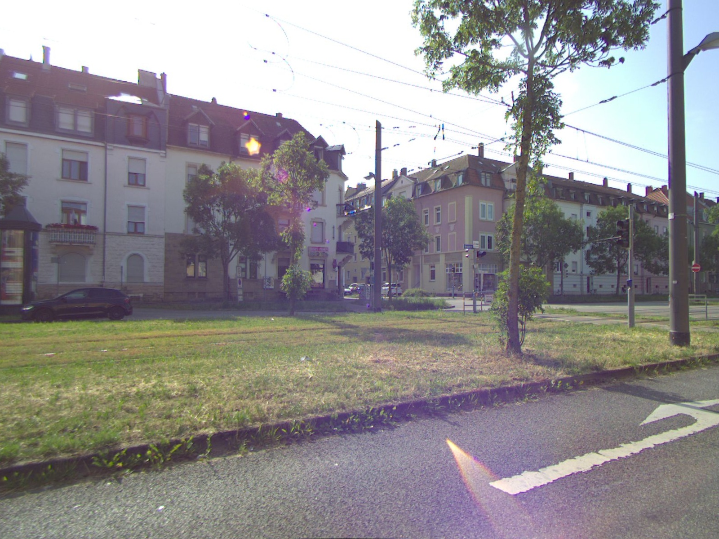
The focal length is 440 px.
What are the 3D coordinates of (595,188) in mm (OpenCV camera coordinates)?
(34369, -11320, 65320)

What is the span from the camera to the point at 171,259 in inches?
1346

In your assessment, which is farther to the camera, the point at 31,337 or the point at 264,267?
the point at 264,267

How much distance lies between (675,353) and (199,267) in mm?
33255

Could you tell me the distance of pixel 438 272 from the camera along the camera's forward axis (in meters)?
54.6

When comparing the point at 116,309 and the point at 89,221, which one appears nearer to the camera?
the point at 116,309

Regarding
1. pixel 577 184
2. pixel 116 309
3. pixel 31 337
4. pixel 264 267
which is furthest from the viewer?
pixel 577 184

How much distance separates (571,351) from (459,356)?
221 cm

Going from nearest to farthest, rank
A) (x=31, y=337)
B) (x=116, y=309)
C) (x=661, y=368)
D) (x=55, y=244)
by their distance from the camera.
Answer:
(x=661, y=368) < (x=31, y=337) < (x=116, y=309) < (x=55, y=244)

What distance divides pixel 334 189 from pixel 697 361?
119 ft

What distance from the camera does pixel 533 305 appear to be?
7710mm

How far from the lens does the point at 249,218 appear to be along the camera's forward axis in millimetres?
30170

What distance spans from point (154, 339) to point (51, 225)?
86.9 ft

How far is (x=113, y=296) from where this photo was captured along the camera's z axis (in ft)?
61.5

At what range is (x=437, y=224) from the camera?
54944 millimetres

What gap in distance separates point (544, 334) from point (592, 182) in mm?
71484

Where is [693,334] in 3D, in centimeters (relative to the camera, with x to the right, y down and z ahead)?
(816, 152, 1101)

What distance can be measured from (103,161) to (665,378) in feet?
117

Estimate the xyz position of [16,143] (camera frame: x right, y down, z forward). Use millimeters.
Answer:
(-23348, -8241, 29632)

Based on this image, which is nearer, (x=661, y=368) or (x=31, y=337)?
(x=661, y=368)

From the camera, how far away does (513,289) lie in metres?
7.73

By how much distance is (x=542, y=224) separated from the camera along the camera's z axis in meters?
40.5

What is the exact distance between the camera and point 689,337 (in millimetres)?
10466
